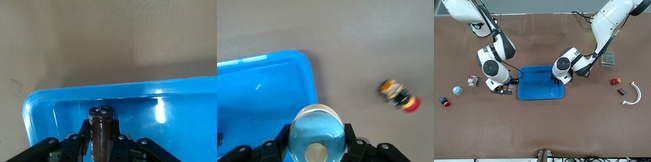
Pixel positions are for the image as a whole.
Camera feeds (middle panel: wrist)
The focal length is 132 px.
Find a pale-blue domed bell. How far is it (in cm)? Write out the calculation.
Pixel: (317, 135)
Edges: (289, 132), (344, 132)
Size in pixels = 344 - 289 = 55 px
Physical size ≈ 5.4 cm
Depth = focal length * physical size / size in pixels = 132 * 5.4 / 55 = 13.0 cm
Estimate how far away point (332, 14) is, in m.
0.249
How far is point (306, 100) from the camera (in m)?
0.290
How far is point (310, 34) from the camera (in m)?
0.257
